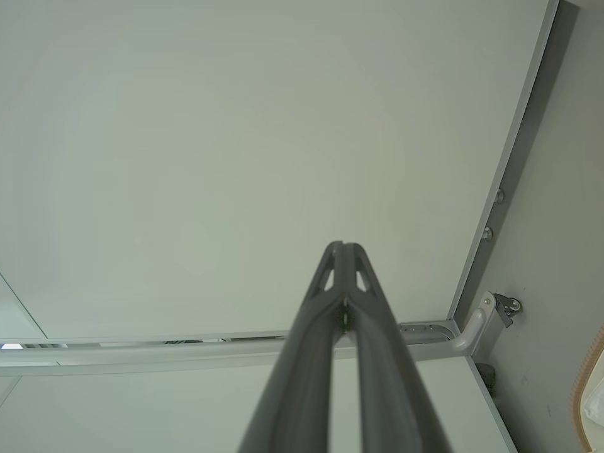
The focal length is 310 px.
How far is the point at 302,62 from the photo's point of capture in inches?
20.76

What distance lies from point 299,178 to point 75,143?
16.54 inches

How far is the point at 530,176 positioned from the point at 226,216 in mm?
668

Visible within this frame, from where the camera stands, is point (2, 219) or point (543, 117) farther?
point (2, 219)

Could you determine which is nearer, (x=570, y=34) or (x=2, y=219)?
(x=570, y=34)

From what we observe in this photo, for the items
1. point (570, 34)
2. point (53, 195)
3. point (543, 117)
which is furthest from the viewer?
point (53, 195)

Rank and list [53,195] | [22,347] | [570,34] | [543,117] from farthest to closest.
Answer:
[22,347], [53,195], [543,117], [570,34]

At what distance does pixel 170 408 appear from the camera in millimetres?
696

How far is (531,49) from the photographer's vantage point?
0.492 m

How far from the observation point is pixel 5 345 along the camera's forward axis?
83.0 centimetres

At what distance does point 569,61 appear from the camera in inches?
19.76

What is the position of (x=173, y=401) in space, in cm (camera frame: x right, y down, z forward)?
(-28.5, 39.1, 71.2)

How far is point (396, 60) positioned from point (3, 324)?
110.7 cm

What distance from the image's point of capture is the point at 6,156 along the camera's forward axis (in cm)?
61.2

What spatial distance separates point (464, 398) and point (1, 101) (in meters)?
1.090

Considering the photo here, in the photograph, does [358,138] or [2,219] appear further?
[2,219]

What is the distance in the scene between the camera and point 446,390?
68.6 cm

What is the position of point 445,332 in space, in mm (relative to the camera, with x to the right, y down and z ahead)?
(418, 311, 860)

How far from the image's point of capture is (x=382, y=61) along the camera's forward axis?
0.519 metres

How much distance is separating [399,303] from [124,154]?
29.12 inches

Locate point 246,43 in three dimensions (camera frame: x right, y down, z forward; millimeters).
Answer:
(-91, -303, 516)

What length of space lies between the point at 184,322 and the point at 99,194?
401 millimetres

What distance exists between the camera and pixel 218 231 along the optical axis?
28.02 inches
